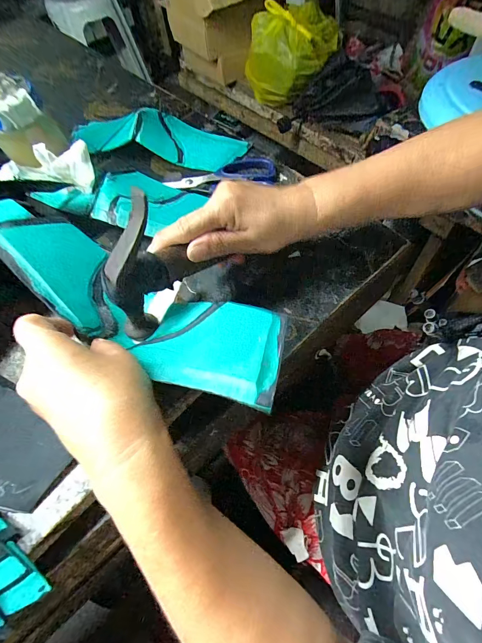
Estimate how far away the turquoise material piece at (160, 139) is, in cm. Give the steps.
Endpoints: (79, 126), (247, 151)
True size ≈ 23.4 cm
Apparent size = √((247 − 79)² + (151 − 126)²) = 170 px
Focal length ≈ 320 px
Distance = focal length × true size / apparent size = 320 × 23.4 / 170 = 44.0 cm
